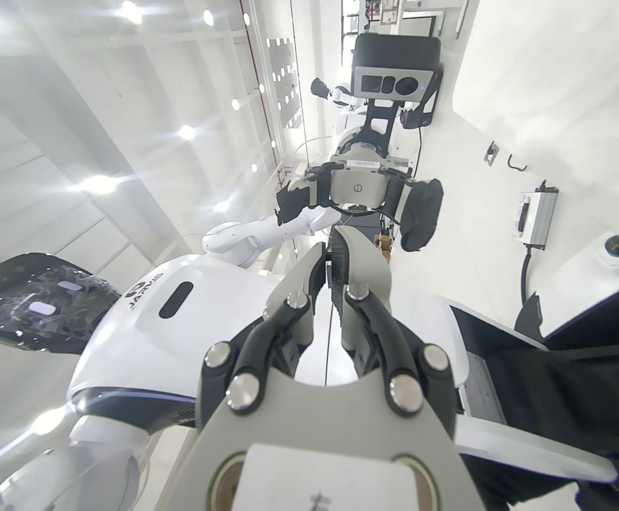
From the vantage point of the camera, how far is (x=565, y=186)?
0.764ft

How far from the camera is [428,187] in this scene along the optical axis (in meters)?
0.172

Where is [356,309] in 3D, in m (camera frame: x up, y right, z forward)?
(-0.028, 0.011, 0.085)

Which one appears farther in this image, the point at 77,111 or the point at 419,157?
the point at 77,111

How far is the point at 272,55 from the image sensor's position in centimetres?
635.5

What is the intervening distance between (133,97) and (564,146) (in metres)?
6.005

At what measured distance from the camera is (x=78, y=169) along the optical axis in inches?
143.65

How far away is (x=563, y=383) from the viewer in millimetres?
439

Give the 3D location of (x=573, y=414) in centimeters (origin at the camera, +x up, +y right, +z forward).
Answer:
(-33.8, 47.2, 41.0)

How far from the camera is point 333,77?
20.194 feet

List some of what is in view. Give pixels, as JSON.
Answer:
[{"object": "zip tie", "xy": [329, 338]}]

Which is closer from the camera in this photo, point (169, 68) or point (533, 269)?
point (533, 269)

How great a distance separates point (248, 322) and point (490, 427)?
15.55 inches

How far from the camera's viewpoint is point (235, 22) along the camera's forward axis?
5734 millimetres

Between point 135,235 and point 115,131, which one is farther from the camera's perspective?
point 135,235

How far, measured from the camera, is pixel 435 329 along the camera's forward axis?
335 mm

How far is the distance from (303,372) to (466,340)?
1.402 ft

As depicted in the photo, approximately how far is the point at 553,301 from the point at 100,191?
233.62 inches
